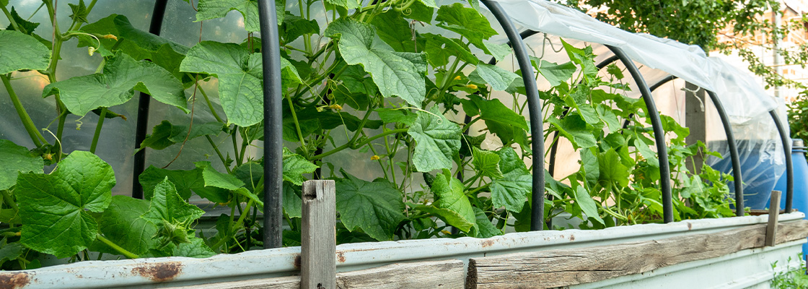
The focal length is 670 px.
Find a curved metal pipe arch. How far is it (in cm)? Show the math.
Pixel: (656, 133)
Edges: (622, 50), (672, 220)
Size in pixels = √((672 - 622)² + (220 - 50)²) = 177 px
Actual size ≈ 63.9 cm
Depth = focal length × actual size / size in pixels = 670 × 63.9 / 177 = 241.9 cm
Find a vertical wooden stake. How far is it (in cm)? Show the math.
Pixel: (773, 219)
Edges: (769, 246), (776, 191)
Size in pixels = √((776 - 769)² + (246 - 191)²) = 55 px
Actual size ≈ 23.9 cm
Depth = focal length × actual size / size in pixels = 670 × 23.9 / 55 = 291.1 cm
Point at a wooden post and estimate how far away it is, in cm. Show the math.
Pixel: (695, 122)
Edges: (694, 84), (697, 173)
Size in pixels = √((697 - 694)² + (173 - 84)²) = 89 px
Actual size ≈ 57.0 cm
Depth = focal length × actual size / size in pixels = 670 × 57.0 / 89 = 429.1 cm
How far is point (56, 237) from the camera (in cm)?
136.7
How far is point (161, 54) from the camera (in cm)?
176.6
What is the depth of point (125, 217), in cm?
157.0
